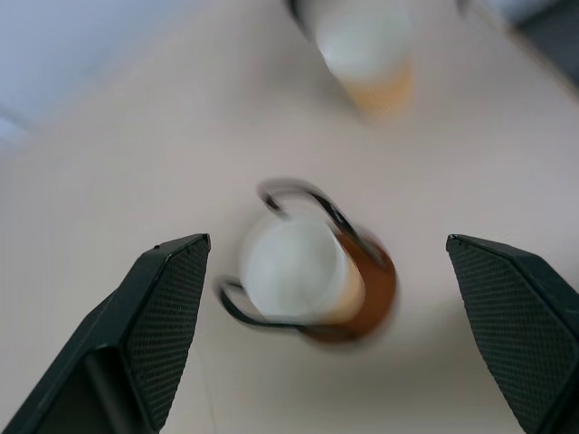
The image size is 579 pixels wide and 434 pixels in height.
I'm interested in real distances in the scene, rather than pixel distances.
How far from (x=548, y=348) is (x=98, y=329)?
79mm

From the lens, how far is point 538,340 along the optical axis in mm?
66

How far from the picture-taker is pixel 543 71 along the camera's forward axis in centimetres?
30.6

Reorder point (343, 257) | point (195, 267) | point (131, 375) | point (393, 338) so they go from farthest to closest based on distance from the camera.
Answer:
1. point (393, 338)
2. point (343, 257)
3. point (195, 267)
4. point (131, 375)

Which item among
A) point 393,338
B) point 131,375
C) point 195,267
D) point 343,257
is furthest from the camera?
point 393,338

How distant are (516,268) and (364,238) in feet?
0.826

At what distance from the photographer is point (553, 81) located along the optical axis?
300mm

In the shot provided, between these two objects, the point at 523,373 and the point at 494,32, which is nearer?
the point at 523,373

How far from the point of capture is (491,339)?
8.2 cm

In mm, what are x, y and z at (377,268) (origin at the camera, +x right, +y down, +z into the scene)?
(75, 42, 306)

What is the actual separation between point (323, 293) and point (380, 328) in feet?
0.347

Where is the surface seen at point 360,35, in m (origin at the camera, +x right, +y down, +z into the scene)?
(0.057, -0.151, 0.292)

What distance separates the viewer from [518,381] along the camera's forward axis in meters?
0.072

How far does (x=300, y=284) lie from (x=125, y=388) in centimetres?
16.8

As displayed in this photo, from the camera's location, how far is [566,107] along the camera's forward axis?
0.948 ft

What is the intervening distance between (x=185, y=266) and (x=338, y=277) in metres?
0.149

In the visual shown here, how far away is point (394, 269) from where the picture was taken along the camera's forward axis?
30.5 cm

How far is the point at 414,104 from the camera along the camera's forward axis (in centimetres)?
34.3

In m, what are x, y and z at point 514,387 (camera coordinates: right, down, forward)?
(0.047, 0.035, 0.073)

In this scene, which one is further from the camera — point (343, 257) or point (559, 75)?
point (559, 75)

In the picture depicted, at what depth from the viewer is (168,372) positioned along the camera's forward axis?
74mm

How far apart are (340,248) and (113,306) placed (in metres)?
0.171

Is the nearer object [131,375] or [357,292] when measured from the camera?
[131,375]
